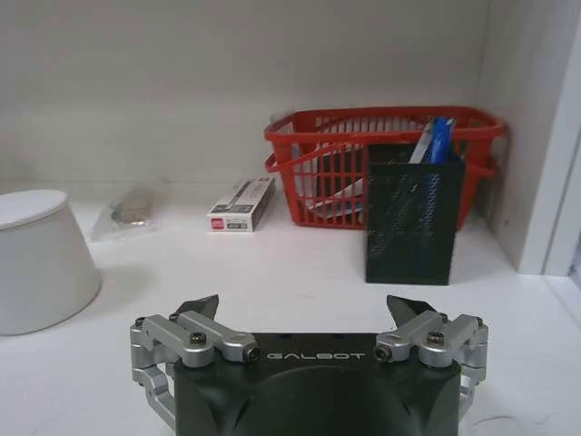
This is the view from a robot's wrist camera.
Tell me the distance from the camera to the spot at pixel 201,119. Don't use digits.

Five hundred seventy-five millimetres.

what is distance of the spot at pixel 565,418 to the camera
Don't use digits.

One hundred ninety-two millimetres.

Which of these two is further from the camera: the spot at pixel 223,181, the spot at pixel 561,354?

The spot at pixel 223,181.

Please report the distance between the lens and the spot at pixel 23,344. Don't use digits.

Two hundred seventy-five millimetres.

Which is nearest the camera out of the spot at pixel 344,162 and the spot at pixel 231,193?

The spot at pixel 344,162.

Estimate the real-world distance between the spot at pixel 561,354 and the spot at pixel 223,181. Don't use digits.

Five hundred three millimetres.

